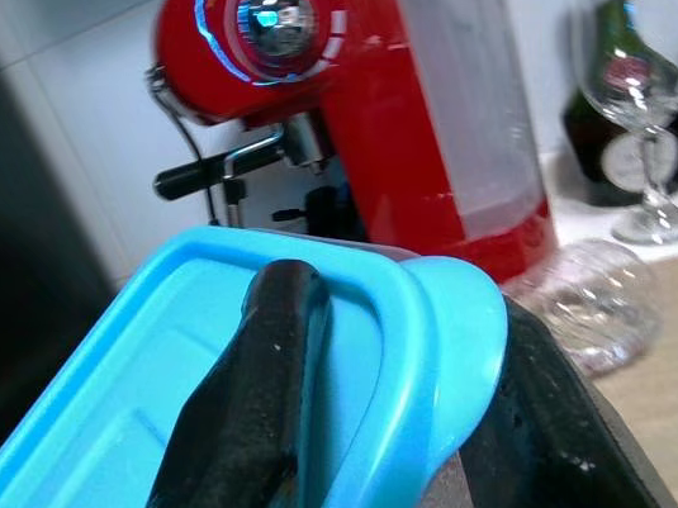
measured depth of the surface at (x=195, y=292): 6 inches
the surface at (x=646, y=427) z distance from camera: 8 inches
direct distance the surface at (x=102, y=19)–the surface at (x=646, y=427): 24 inches
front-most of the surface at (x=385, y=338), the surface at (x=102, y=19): the surface at (x=385, y=338)
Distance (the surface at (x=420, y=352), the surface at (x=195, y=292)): 4 inches
